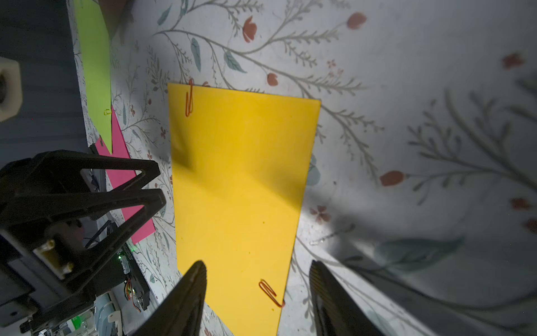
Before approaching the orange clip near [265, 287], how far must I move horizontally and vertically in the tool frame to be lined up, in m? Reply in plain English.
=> To line the gripper up with the orange clip near [265, 287] in its own frame, it should move 0.003 meters to the right and 0.051 meters down.
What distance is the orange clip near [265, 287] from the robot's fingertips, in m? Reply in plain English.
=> Measured at the fingertips, my distance to the orange clip near [265, 287] is 0.057 meters.
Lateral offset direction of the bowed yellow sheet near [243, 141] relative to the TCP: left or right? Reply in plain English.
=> In the photo, the bowed yellow sheet near [243, 141] is found to the left of the gripper.
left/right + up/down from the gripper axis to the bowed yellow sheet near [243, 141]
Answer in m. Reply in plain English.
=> To line the gripper up with the bowed yellow sheet near [243, 141] in its own frame, it should move 0.012 meters to the left and 0.044 meters up.
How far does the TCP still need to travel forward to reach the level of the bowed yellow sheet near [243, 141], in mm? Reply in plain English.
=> The remaining forward travel before the fingers are even with the bowed yellow sheet near [243, 141] is 58 millimeters.
